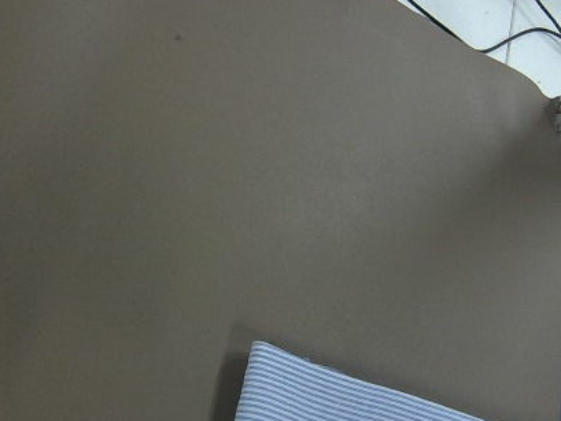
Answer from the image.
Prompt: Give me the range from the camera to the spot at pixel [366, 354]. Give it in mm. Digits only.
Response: 310

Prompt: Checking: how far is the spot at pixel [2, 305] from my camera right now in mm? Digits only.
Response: 244

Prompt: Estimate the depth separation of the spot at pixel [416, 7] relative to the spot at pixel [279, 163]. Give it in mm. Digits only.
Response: 265

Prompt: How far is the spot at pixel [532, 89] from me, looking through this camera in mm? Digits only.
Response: 440

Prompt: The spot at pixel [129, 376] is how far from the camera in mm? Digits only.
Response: 255

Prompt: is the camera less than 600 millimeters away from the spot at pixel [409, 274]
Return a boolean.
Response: True

